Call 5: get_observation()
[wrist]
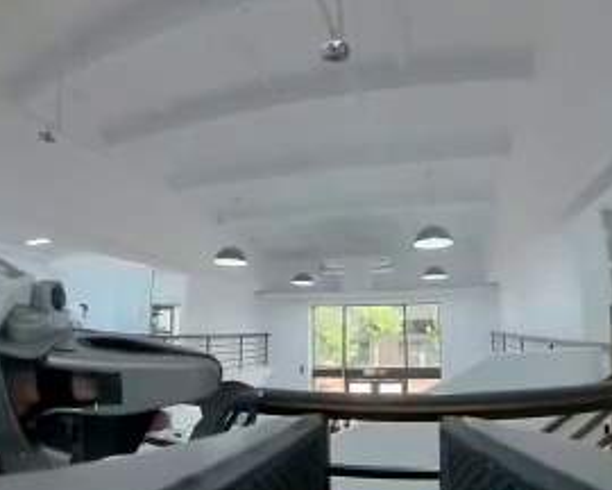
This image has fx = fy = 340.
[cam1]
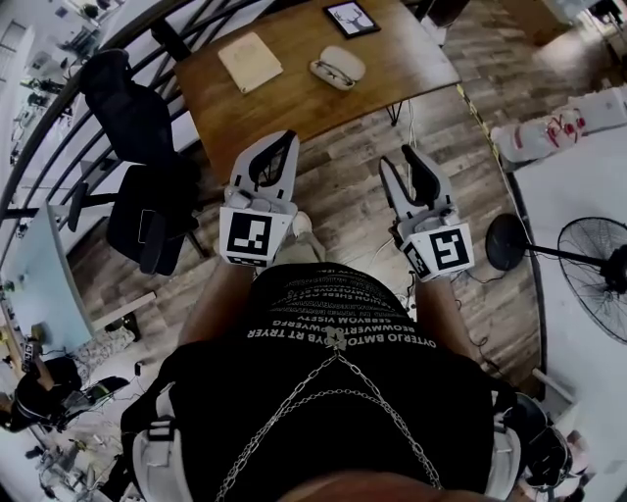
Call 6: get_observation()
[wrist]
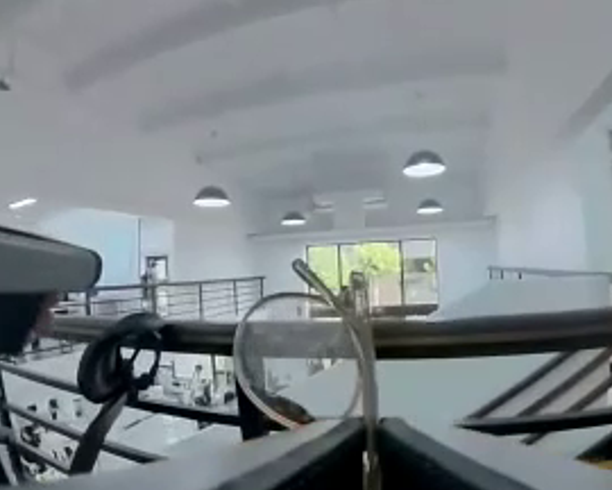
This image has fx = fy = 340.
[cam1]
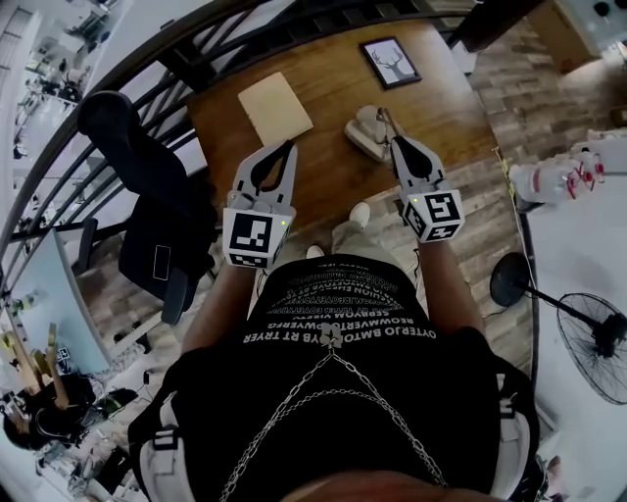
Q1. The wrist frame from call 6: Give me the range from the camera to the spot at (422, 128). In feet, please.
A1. 16.1 ft

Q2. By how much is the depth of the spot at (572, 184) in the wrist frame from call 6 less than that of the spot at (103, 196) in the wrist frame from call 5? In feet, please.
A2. 8.7 ft

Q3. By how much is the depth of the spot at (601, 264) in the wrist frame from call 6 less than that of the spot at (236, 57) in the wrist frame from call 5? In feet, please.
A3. 2.8 ft

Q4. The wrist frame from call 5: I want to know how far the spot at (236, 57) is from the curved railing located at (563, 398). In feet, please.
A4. 11.6 ft

